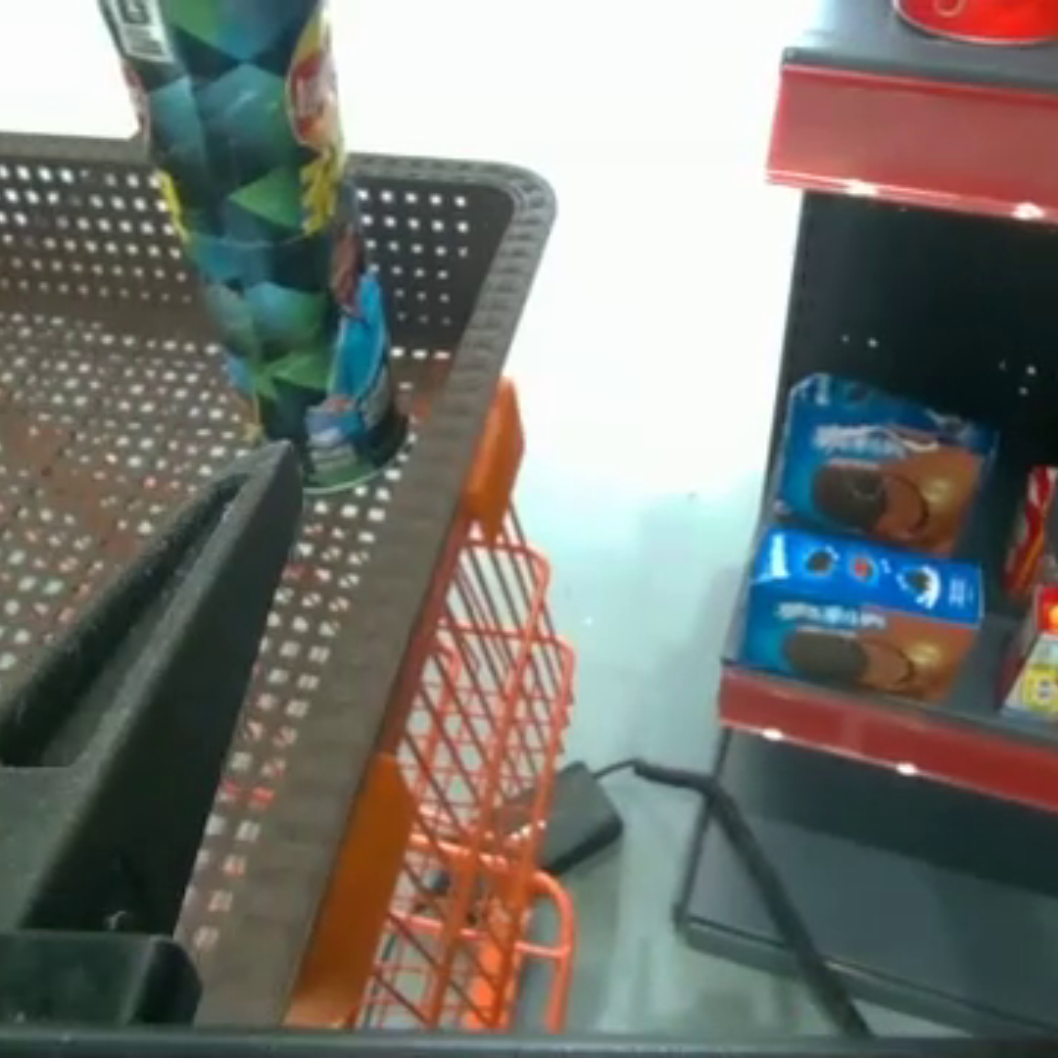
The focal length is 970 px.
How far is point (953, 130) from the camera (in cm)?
32.1
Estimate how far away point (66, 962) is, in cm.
6.4
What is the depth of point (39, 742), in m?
0.08
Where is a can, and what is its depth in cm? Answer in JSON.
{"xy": [227, 60], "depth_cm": 25.4}
